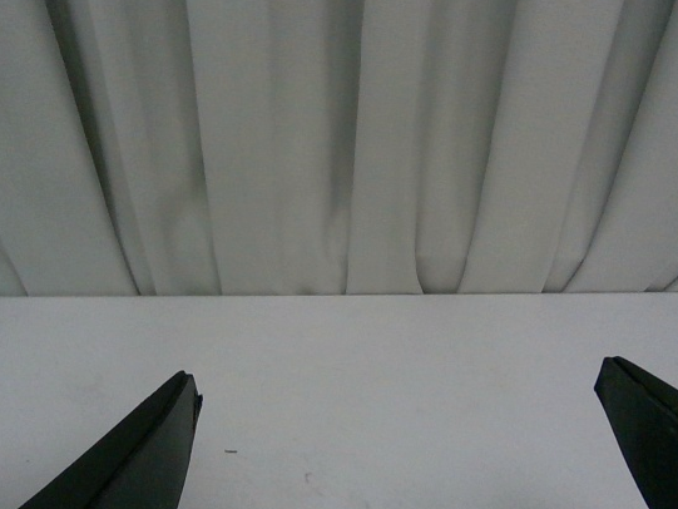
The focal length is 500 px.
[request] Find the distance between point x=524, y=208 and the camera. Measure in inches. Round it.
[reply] 19 in
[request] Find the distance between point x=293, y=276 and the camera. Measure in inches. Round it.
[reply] 22 in
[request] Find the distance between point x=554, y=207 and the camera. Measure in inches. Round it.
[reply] 19 in
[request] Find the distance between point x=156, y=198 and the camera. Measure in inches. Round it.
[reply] 19 in
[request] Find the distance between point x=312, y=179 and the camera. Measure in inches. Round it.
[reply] 19 in
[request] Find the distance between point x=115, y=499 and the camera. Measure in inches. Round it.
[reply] 3 in
